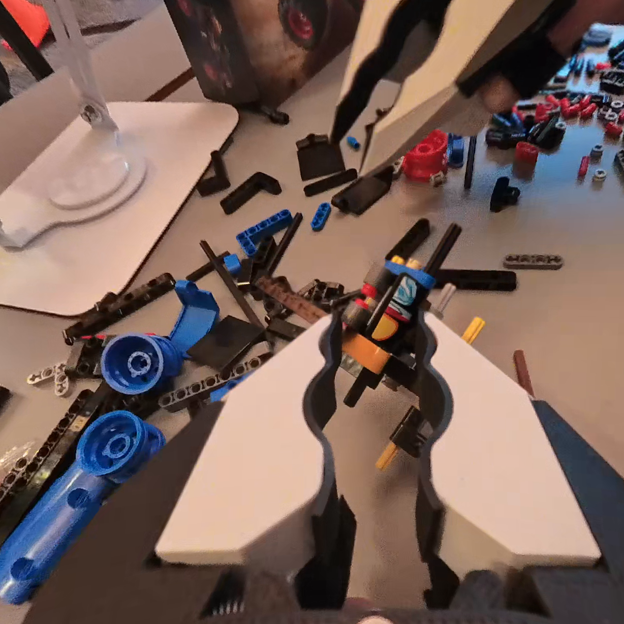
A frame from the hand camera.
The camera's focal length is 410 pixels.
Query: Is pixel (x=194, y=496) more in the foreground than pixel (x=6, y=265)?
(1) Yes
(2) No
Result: 1
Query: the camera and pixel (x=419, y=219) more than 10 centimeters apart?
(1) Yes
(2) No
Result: 1
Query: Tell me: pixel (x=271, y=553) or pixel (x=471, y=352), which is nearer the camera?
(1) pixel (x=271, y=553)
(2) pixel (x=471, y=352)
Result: 1
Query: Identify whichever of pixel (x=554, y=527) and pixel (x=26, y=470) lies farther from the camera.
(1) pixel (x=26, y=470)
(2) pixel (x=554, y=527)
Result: 1
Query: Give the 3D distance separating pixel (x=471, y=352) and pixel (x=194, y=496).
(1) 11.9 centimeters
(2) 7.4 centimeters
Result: 2
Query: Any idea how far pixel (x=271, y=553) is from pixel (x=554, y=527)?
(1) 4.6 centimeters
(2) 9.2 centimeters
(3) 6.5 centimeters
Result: 1
